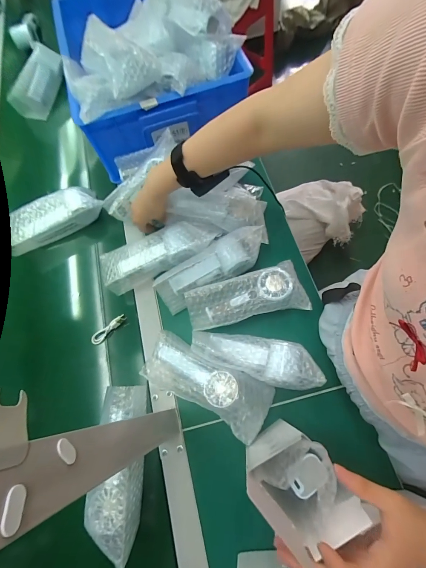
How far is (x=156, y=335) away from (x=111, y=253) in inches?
7.27

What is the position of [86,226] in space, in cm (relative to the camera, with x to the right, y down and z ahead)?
(-28.9, -12.9, 62.5)

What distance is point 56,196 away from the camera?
0.564 m

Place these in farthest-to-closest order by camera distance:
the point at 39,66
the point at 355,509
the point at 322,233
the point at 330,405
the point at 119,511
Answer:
the point at 322,233 > the point at 39,66 > the point at 330,405 > the point at 119,511 > the point at 355,509

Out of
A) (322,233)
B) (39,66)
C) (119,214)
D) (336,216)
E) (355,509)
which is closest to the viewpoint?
(355,509)

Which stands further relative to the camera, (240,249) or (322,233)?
(322,233)

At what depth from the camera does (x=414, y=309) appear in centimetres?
19.9

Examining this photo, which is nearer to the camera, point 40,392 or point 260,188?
point 260,188

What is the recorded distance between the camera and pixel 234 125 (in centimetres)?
32.3

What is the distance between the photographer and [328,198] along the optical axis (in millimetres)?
1150

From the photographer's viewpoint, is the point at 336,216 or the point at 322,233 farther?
the point at 322,233

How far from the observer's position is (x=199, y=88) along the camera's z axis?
1.661ft

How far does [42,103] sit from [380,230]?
61.61 inches

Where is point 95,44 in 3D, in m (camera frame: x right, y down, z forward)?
(-0.202, -0.411, 0.474)

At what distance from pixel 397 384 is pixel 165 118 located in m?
0.565

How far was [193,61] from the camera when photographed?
0.512 m

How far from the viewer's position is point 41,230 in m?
0.563

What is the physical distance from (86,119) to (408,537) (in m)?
0.687

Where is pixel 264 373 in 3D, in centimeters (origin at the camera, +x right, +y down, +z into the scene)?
(7.8, 13.5, 41.1)

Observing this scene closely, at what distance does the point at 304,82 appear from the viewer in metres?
0.251

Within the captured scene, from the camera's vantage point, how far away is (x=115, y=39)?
46.1 centimetres

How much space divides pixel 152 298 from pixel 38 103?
0.674 m

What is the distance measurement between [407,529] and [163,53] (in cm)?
72.7
